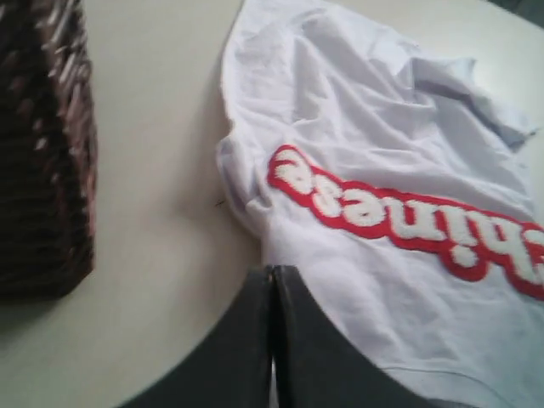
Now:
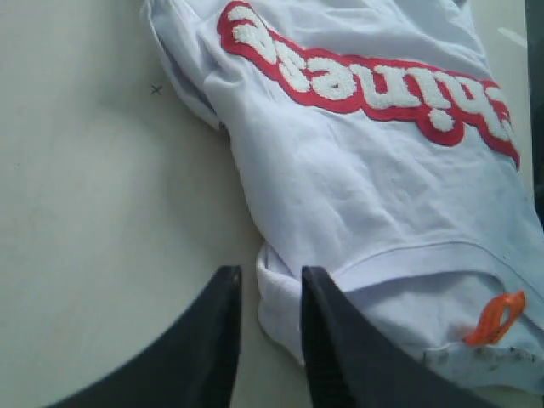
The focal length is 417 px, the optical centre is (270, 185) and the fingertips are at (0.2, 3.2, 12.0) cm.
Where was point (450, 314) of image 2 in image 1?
out of view
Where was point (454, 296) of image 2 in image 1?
out of view
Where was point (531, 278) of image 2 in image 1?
out of view
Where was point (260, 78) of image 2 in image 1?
[289, 206]
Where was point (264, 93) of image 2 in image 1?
[290, 217]
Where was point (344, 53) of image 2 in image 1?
[381, 187]
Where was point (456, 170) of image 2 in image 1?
[472, 304]
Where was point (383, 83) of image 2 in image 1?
[412, 216]
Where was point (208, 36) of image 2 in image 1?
[259, 170]
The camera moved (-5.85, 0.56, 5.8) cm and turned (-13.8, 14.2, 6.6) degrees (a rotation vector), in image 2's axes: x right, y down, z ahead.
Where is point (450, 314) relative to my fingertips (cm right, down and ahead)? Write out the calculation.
In image 1: out of view, so can't triangulate
Depth by eye ≈ 23.9 cm
Right of the camera = (x − centre x) × depth / focal length = (450 − 270) × 23.9 / 417 = 10.3 cm
Down from the camera = (y − centre y) × depth / focal length = (314 − 185) × 23.9 / 417 = 7.4 cm
Offset = (right, down, depth) − fingertips = (10.3, 7.4, 23.9) − (0.2, 3.2, 12.0) = (10.1, 4.2, 11.9) cm
Is that point where the fingertips would close? no
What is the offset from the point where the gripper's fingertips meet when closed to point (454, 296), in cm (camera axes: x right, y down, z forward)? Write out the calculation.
In image 1: out of view, so can't triangulate
Depth by eye ≈ 24.8 cm
Right of the camera ≈ 10.8 cm
Down from the camera ≈ 6.5 cm
Offset = (right, down, depth) − fingertips = (10.8, 6.5, 24.8) − (0.2, 3.2, 12.0) = (10.6, 3.3, 12.8) cm
Is that point where the fingertips would close? no
